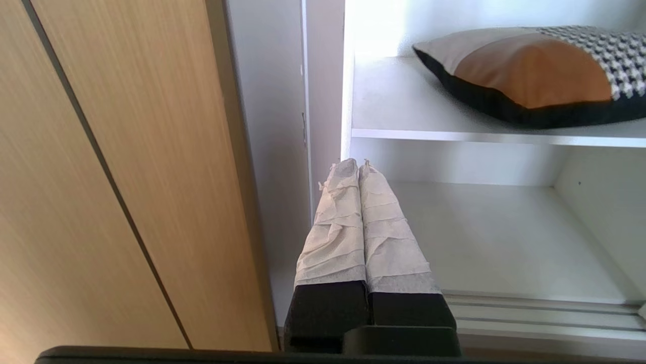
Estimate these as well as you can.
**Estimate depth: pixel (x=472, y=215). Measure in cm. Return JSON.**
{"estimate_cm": 101.0}

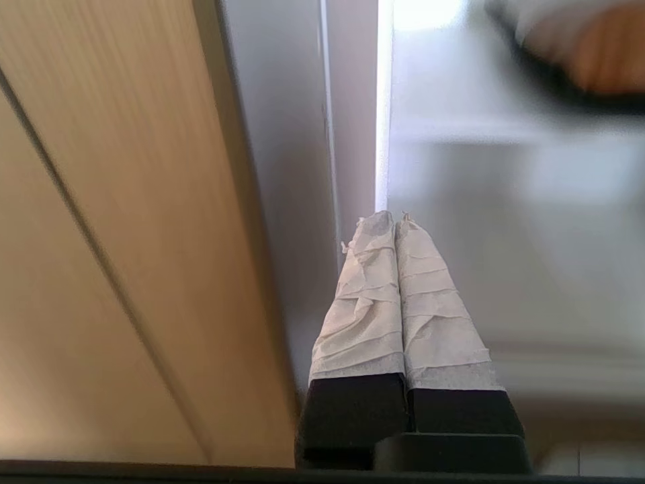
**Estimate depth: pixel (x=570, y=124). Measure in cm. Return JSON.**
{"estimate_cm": 47.2}

